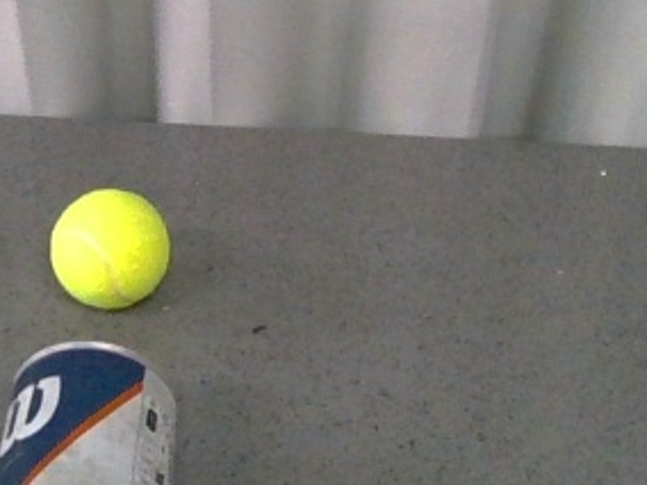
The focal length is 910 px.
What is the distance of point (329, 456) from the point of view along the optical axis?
45.6 cm

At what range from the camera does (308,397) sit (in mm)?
486

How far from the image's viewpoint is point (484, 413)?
49.0 centimetres

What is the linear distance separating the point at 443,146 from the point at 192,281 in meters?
0.26

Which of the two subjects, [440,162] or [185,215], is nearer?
[185,215]

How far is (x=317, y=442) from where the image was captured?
0.46 m

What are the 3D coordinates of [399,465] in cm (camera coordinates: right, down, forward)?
(3.5, 10.6, 45.7)

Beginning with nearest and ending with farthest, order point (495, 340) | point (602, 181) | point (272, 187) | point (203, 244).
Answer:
point (495, 340) < point (203, 244) < point (272, 187) < point (602, 181)

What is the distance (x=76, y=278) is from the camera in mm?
499

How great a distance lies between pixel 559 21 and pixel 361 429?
38.8 centimetres

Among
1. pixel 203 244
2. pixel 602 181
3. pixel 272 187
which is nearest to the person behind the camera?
pixel 203 244

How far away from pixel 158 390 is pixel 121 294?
11.3cm

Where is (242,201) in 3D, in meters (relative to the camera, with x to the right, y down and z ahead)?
(-0.056, -0.029, 0.630)

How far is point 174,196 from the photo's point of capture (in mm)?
628

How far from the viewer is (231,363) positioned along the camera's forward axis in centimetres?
50.0

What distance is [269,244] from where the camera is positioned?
58.9 centimetres

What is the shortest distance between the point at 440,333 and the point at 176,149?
0.26m

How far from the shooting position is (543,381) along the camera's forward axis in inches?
20.22

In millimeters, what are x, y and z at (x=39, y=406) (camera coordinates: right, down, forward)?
(-119, 69, 378)

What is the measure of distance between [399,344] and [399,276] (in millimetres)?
62

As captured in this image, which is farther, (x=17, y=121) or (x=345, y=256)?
(x=17, y=121)

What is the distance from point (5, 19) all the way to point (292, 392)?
0.37m

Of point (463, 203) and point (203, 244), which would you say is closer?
point (203, 244)
